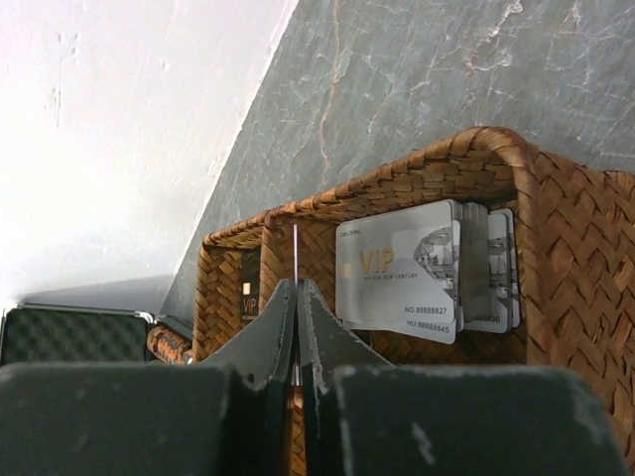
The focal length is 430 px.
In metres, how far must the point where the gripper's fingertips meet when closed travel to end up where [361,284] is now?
0.093

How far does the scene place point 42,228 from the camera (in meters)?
0.505

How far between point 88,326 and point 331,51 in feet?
1.656

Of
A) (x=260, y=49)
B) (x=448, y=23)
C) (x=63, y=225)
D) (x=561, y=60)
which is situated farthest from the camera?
(x=63, y=225)

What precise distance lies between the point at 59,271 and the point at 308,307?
57.4cm

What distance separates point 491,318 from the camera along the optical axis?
196mm

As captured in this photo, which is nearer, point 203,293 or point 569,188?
point 569,188

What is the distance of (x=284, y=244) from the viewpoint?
242 mm

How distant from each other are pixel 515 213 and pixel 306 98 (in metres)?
0.229

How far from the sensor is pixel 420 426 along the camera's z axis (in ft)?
0.101

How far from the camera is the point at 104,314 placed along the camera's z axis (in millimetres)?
600

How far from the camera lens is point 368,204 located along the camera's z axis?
21.6 centimetres

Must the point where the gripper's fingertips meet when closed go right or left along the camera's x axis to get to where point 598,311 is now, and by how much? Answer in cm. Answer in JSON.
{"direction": "right", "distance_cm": 8.8}

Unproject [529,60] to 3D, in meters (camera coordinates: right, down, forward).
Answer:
(0.098, -0.082, 0.202)

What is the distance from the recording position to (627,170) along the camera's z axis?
0.541 ft

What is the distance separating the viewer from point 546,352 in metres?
0.106

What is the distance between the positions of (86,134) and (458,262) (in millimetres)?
404

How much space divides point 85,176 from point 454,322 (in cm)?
43.9

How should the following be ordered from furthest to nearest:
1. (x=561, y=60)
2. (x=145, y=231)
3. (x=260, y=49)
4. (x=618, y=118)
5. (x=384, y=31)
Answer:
1. (x=145, y=231)
2. (x=260, y=49)
3. (x=384, y=31)
4. (x=561, y=60)
5. (x=618, y=118)

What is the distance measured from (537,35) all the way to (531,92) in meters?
0.027

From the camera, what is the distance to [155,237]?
1.888 feet

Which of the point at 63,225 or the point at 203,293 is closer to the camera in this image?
the point at 203,293

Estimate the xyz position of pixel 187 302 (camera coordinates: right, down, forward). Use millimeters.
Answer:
(-182, 91, 590)

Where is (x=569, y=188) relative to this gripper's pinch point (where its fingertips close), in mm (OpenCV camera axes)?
(80, -32, -22)

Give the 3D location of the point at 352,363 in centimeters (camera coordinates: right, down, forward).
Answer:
(0.6, 2.3, 7.8)

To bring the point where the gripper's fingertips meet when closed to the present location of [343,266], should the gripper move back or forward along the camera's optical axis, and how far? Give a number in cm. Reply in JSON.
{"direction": "forward", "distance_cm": 10.3}

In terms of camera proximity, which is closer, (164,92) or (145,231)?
(164,92)
